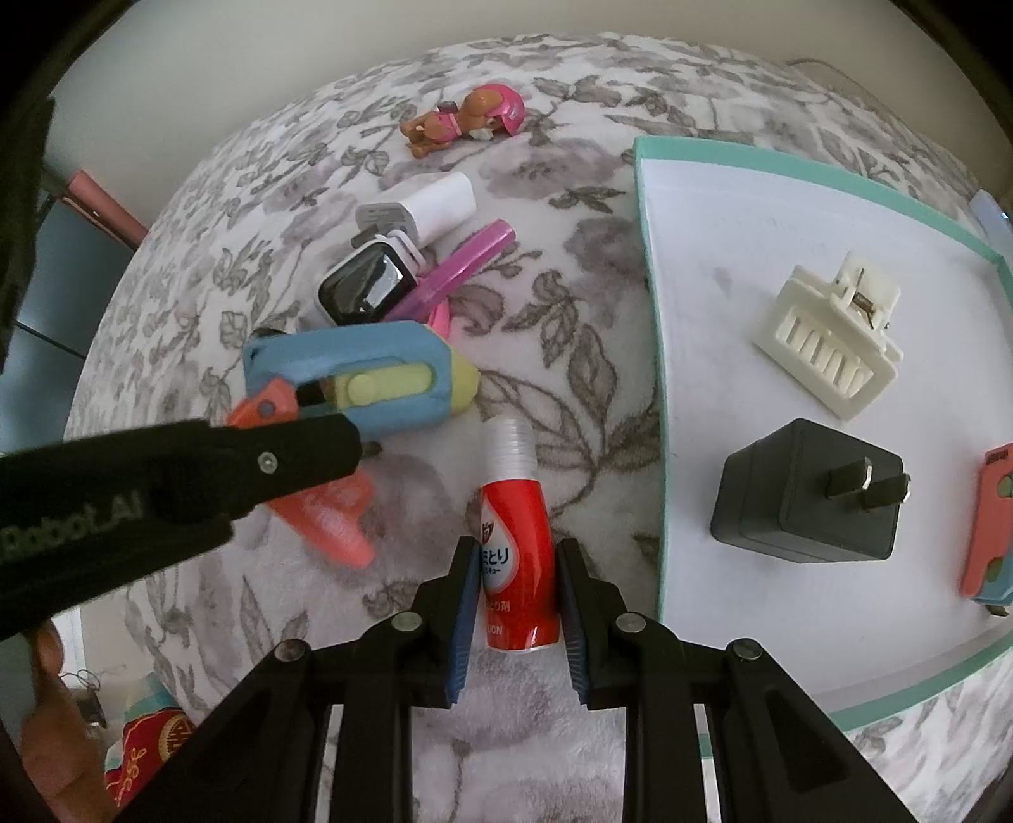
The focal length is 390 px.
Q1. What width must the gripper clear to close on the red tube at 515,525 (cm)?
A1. Probably around 2.1 centimeters.

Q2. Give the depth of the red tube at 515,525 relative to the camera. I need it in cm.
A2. Looks like 11.1 centimeters.

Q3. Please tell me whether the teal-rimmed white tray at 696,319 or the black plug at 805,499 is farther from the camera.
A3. The teal-rimmed white tray is further away.

